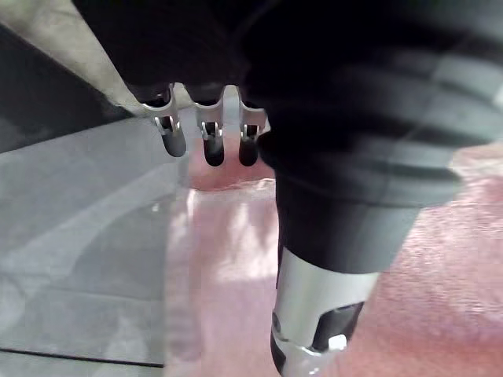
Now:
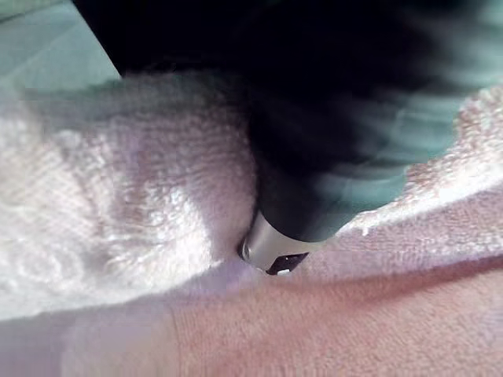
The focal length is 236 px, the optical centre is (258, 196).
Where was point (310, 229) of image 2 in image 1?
moved
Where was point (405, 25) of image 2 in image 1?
on the gripper
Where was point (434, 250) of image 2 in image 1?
out of view
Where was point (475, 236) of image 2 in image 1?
out of view
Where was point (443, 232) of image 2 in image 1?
out of view
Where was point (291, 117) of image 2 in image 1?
on the gripper
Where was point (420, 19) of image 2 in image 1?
on the gripper
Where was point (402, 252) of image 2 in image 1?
out of view
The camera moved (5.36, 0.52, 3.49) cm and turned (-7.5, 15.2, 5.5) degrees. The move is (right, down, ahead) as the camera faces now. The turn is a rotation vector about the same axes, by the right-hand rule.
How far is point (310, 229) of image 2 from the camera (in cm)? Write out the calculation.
In image 1: it moved, so can't triangulate
Depth by eye ≈ 7.4 cm
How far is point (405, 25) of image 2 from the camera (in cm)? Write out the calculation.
In image 1: it moves with the camera, so can't triangulate
Depth by eye ≈ 4.3 cm
